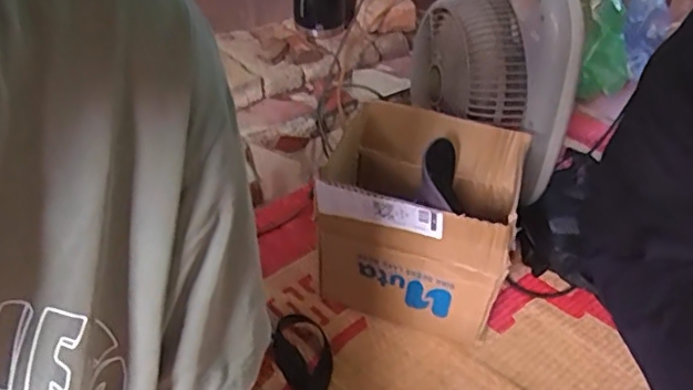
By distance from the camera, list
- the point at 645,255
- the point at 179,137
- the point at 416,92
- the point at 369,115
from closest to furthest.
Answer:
the point at 179,137 → the point at 645,255 → the point at 369,115 → the point at 416,92

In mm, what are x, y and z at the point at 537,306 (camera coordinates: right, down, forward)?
(271, 158, 887)

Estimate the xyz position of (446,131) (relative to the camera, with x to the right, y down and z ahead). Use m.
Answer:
(0.133, -0.085, 0.832)

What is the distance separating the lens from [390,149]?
0.865 meters

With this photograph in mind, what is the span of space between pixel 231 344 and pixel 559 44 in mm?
616

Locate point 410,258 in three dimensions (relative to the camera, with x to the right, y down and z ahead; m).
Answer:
(0.077, 0.077, 0.752)

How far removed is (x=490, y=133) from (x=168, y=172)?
1.982 feet

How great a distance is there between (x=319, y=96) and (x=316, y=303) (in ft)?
1.178

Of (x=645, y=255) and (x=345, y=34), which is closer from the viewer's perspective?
(x=645, y=255)

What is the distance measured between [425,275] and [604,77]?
2.541ft

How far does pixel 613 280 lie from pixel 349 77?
553mm

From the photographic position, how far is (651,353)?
0.758 m

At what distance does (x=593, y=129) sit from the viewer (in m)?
1.301

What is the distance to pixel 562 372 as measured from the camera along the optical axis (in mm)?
794

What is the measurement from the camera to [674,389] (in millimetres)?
715

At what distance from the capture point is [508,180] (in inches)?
32.29

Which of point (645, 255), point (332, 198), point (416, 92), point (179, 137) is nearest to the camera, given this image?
point (179, 137)

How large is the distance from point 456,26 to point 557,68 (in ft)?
0.532

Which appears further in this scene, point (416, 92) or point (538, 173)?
point (416, 92)

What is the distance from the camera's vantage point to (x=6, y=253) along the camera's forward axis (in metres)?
0.243

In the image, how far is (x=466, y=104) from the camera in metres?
0.882

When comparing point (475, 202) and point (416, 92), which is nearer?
point (475, 202)

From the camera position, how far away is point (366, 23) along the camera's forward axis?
3.851 ft
